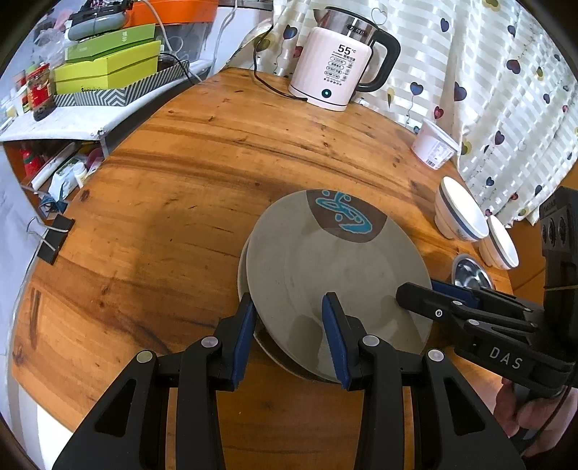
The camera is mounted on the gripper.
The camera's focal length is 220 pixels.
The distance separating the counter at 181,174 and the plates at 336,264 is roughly 176 millimeters.
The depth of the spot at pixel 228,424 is 104 millimeters.
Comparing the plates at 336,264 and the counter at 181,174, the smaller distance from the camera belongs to the plates.
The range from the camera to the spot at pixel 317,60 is 330 millimeters.
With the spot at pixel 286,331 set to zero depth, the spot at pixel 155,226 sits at 56 millimeters.
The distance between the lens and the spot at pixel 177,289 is 146 millimeters.
